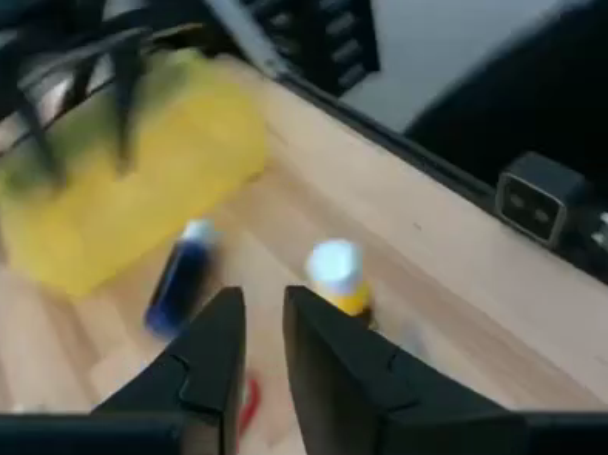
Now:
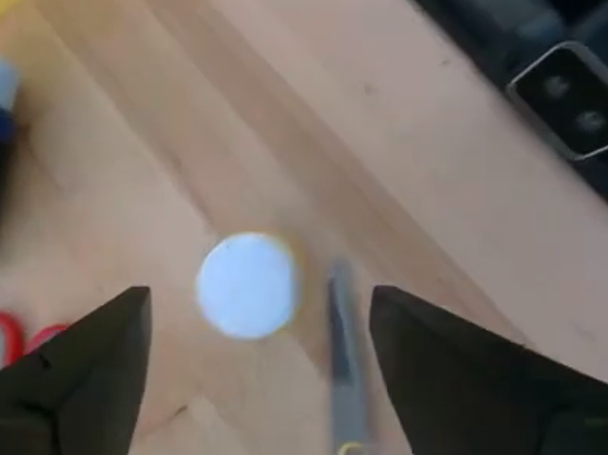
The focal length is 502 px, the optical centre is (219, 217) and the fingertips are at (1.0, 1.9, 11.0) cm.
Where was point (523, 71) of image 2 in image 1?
[499, 198]
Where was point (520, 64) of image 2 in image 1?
[497, 194]
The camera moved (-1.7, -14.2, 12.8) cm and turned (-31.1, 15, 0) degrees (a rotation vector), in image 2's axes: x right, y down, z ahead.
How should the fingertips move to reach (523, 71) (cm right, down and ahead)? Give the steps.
In image 1: (499, 198)
Lens distortion: small
Corrected for the turn = (499, 198) rotated by (31.1, -15, 0) degrees = (377, -93)
Parallax in y = -93 - 71 = -164 px
Pixels from centre = -93 - 217 = -310 px
Depth = (focal length * move down - pixels from centre * move ahead) / parallax = (502 * (-14.2) - (-310) * 12.8) / (-164) = (-7128.4 - (-3968)) / (-164) = -3160.4 / (-164) = 19.3 cm
Right of the camera: about 11.9 cm
Down from the camera: about -5.7 cm
Offset = (right, down, depth) - fingertips = (11.9, -5.7, 19.3) - (1.0, 1.9, 11.0) = (10.9, -7.6, 8.3) cm
Between the fingers? no
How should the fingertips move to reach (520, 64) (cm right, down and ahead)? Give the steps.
In image 1: (497, 194)
Lens distortion: small
Corrected for the turn = (497, 194) rotated by (31.1, -15, 0) degrees = (376, -98)
Parallax in y = -98 - 64 = -162 px
Pixels from centre = -98 - 217 = -315 px
Depth = (focal length * move down - pixels from centre * move ahead) / parallax = (502 * (-14.2) - (-315) * 12.8) / (-162) = (-7128.4 - (-4032)) / (-162) = -3096.4 / (-162) = 19.1 cm
Right of the camera: about 11.6 cm
Down from the camera: about -5.9 cm
Offset = (right, down, depth) - fingertips = (11.6, -5.9, 19.1) - (1.0, 1.9, 11.0) = (10.6, -7.8, 8.1) cm
Between the fingers? no
